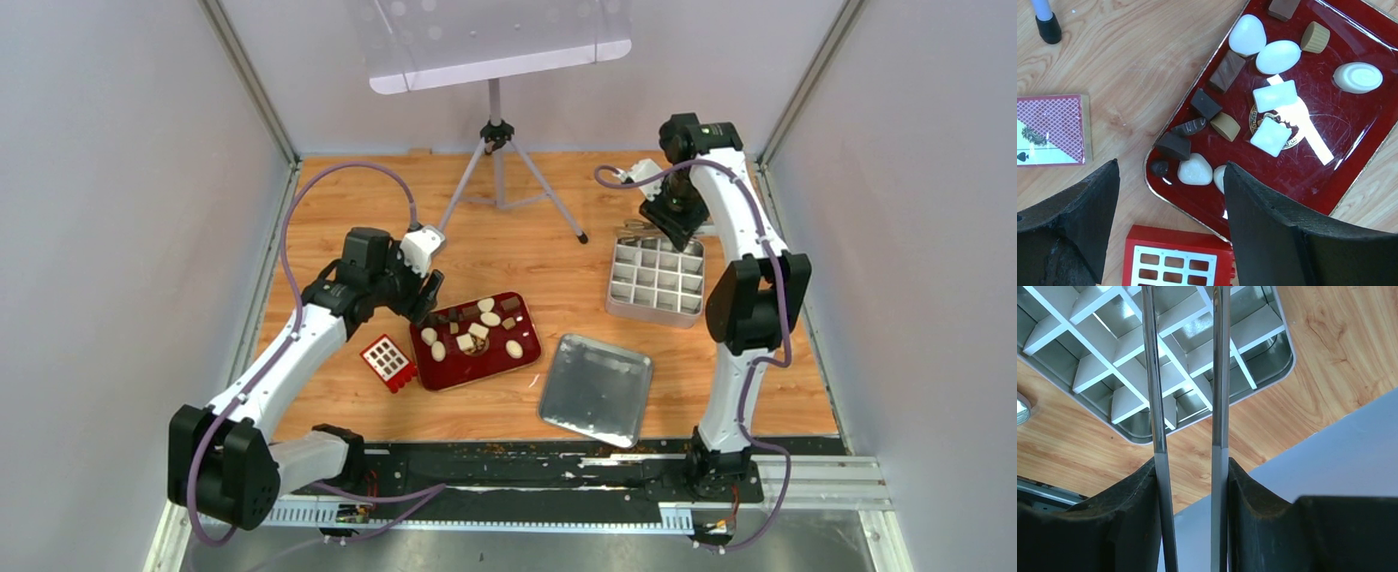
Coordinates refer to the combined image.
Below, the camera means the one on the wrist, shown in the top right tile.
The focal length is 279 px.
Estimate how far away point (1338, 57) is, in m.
0.252
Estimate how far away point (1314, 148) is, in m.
0.260
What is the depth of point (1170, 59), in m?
0.264
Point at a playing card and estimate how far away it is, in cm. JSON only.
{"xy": [1037, 130], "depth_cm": 25.4}
